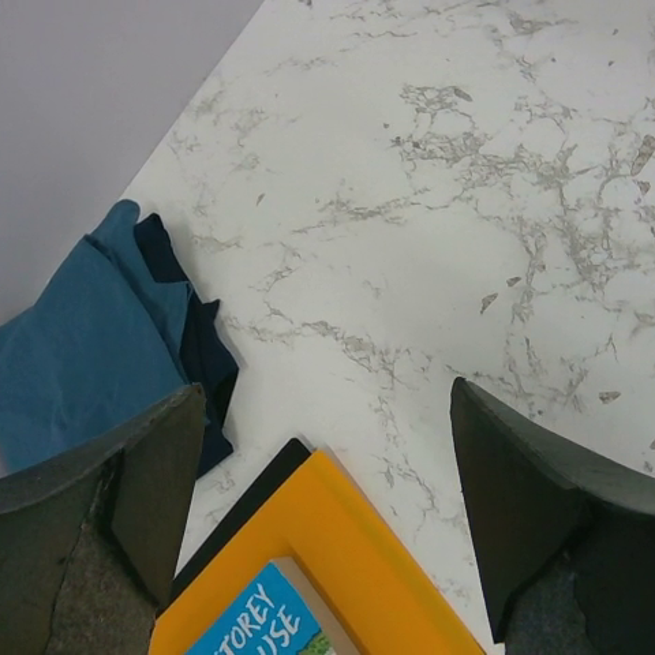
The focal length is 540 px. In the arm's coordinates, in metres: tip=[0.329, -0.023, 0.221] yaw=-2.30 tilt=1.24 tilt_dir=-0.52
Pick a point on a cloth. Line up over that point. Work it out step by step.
Cloth: at (209, 365)
Spot straight below the gripper: (514, 448)
Offset right in the image ≈ -0.221 m
Offset up in the image ≈ 0.073 m
Image right, in the arm's axes = (cos(yaw), sin(yaw)) = (cos(-2.30), sin(-2.30)) = (-0.666, -0.746)
Image up, in the arm's axes = (-sin(yaw), cos(yaw)) = (0.746, -0.666)
Move = offset right × image right + offset up × image up = -0.221 × (-0.666, -0.746) + 0.073 × (0.746, -0.666) = (0.202, 0.116) m
New position = tip + move = (0.329, -0.023) + (0.202, 0.116) = (0.531, 0.093) m
Distance to move = √(0.202² + 0.116²) = 0.233 m
Lined up to begin with (within 0.02 m)? 0.233 ≥ 0.02, so no
